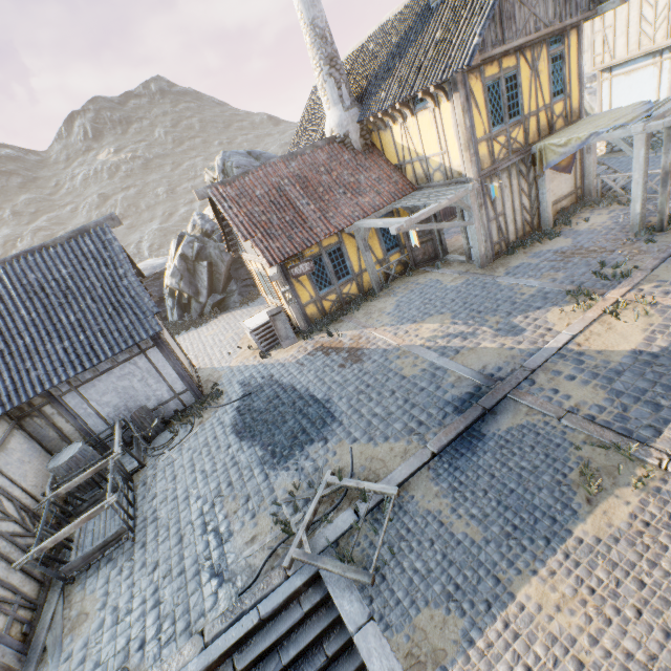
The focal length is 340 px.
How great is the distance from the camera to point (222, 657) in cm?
484

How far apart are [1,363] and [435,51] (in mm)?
14465

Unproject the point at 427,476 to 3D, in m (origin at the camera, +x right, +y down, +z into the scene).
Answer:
(1.64, 2.52, 6.00)

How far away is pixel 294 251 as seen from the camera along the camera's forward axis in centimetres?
1132

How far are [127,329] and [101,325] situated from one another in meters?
0.71

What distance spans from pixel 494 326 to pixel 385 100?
8.64 meters

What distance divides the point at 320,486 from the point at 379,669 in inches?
107

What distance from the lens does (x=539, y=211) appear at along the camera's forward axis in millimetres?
12500

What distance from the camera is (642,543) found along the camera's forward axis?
4176 millimetres

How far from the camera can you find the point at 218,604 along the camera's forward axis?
5418mm

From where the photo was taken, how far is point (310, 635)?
491 cm

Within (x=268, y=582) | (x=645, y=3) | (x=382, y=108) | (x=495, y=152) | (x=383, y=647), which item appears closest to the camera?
(x=383, y=647)

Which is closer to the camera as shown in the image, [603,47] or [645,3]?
[645,3]

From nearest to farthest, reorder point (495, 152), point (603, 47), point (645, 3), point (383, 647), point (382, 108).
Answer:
point (383, 647) → point (495, 152) → point (382, 108) → point (645, 3) → point (603, 47)

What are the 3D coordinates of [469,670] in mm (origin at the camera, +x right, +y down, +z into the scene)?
(1515, 3797, 3803)

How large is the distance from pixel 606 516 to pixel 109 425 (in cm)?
1186

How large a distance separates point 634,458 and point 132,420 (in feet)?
37.7

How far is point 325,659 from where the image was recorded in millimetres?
4766

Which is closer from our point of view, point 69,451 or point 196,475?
point 196,475

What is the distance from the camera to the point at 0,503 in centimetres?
706

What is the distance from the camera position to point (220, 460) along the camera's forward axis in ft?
27.5

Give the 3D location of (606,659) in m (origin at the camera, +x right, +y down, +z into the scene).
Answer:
(2.83, 3.39, 3.51)

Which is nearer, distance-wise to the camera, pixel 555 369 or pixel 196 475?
pixel 555 369
